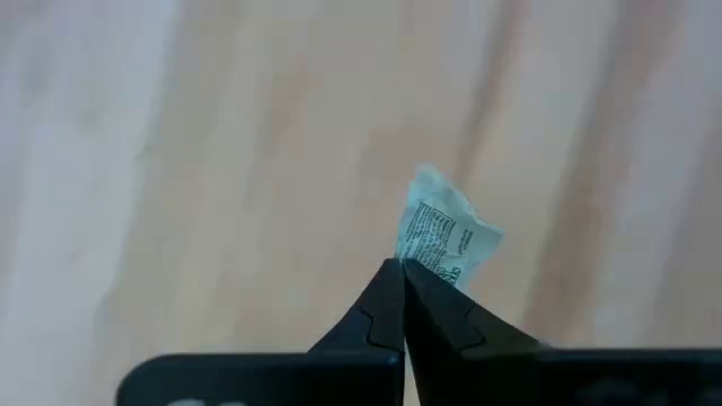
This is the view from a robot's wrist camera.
The crinkled wrapper near (448, 239) is how far from the camera?
a: 5.9 centimetres
b: 11.0 centimetres
c: 3.2 centimetres
Answer: b
Tell me the distance between the camera and the spot at pixel (375, 325).
a: 14.0 centimetres
b: 6.6 centimetres
c: 3.1 centimetres
Answer: b
Tell me which of the spot at pixel (429, 28) and the spot at pixel (255, 70) sits nearer to the lens.
a: the spot at pixel (255, 70)
b: the spot at pixel (429, 28)
Answer: b
The spot at pixel (195, 221) is how far from the camera?
a: 13.3 centimetres
b: 21.5 centimetres
c: 34.8 centimetres
Answer: b
Tell me the distance from the viewpoint to the spot at pixel (529, 174).
a: 59.7 centimetres
b: 16.3 centimetres
c: 31.2 centimetres
Answer: b
Please report the distance between the lens and the spot at pixel (240, 209).
a: 20.6 centimetres
b: 6.9 centimetres
c: 35.8 centimetres
d: 11.9 centimetres
Answer: a
how about the spot at pixel (290, 97), is it farther than 10 centimetres from the camera
a: No
b: Yes
Answer: b
